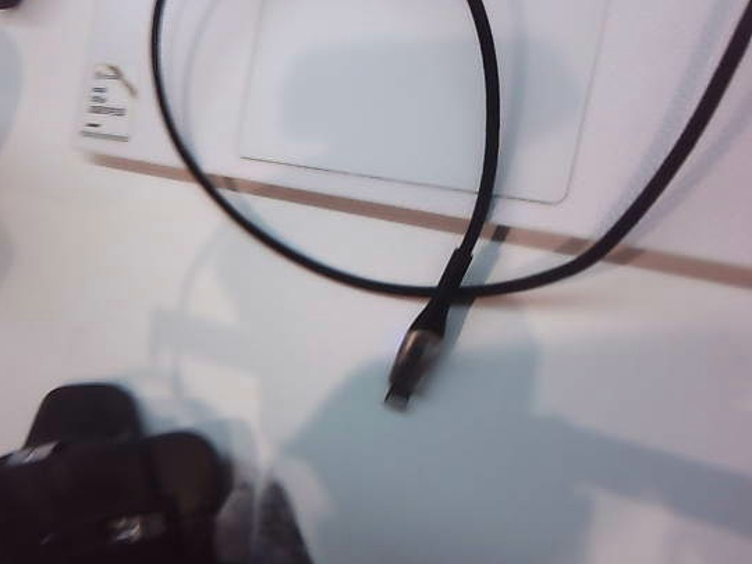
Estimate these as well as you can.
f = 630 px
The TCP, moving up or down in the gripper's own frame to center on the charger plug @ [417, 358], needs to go 0.040m down.
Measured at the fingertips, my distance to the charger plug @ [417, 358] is 0.092m.
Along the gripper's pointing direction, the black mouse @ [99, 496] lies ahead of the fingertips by 0.071m.
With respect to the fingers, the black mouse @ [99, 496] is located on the left.
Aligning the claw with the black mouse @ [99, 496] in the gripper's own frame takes 0.063m left and 0.099m down.
